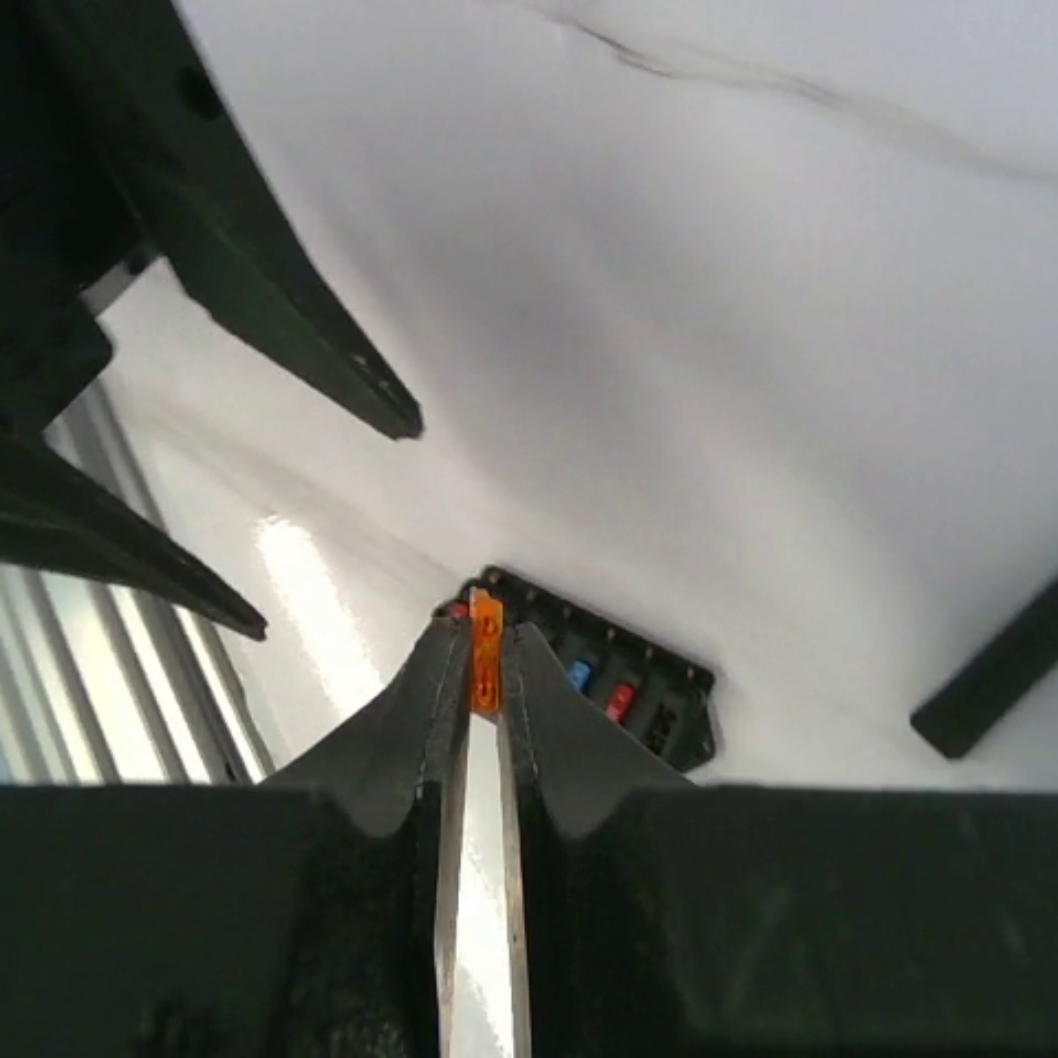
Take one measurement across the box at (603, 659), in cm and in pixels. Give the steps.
Real size ≈ 10.1 cm
Endpoints: (478, 576), (715, 734)
Size in pixels = √((715 - 478)² + (734 - 576)²) = 285 px
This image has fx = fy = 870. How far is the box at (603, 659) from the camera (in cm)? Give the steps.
Distance from the camera = focal length × real size / size in pixels = 870 × 10.1 / 285 = 30.8 cm
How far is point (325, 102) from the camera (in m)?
0.401
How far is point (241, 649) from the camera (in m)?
0.360
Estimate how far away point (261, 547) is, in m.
0.367
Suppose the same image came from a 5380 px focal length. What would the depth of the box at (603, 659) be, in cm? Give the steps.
Distance from the camera = focal length × real size / size in pixels = 5380 × 10.1 / 285 = 190.7 cm
